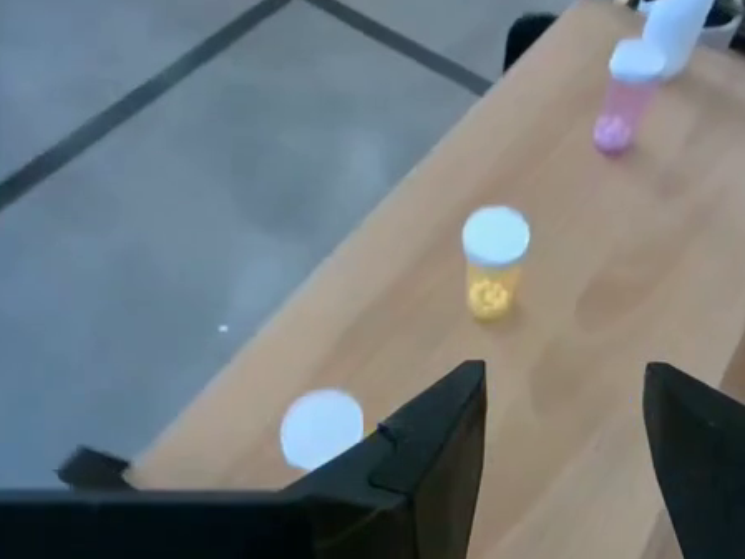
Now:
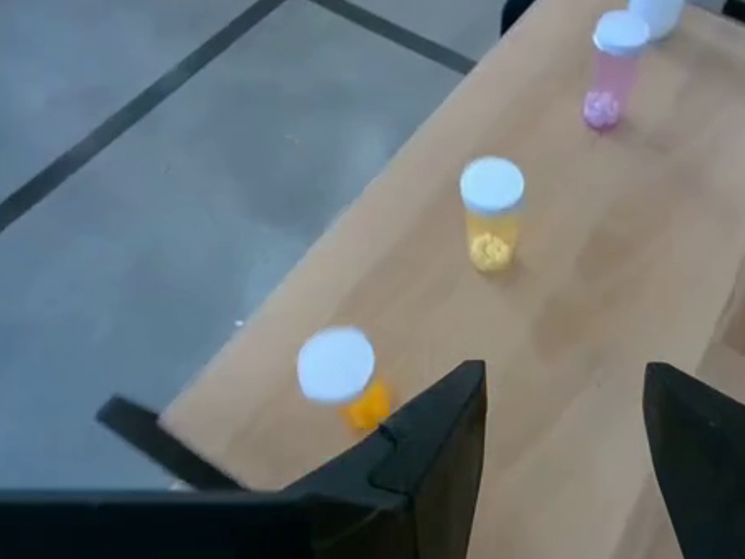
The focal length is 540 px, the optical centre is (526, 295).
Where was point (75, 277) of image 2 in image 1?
[57, 274]
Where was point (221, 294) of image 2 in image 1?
[207, 297]
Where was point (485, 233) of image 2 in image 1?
[484, 279]
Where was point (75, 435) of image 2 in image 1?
[47, 437]
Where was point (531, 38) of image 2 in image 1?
[543, 65]
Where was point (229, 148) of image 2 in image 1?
[224, 149]
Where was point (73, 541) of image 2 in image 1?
on the gripper
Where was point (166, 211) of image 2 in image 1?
[156, 210]
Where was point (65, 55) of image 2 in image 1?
[61, 47]
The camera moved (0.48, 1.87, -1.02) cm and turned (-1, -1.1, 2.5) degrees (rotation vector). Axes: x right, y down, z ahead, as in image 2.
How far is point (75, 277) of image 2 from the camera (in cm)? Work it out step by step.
Match in image 1: (57, 274)
Lens distortion: small
Corrected for the turn = (57, 274) rotated by (1, 1.1, -2.5) degrees = (74, 285)
Disparity in y = 285 − 277 = 8 px, too small to triangulate
Depth by eye ≈ 128.2 cm
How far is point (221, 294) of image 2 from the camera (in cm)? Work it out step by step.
Match in image 1: (207, 297)
Lens distortion: small
Corrected for the turn = (207, 297) rotated by (1, 1.1, -2.5) degrees = (221, 301)
Disparity in y = 301 − 294 = 7 px, too small to triangulate
Depth by eye ≈ 128.8 cm
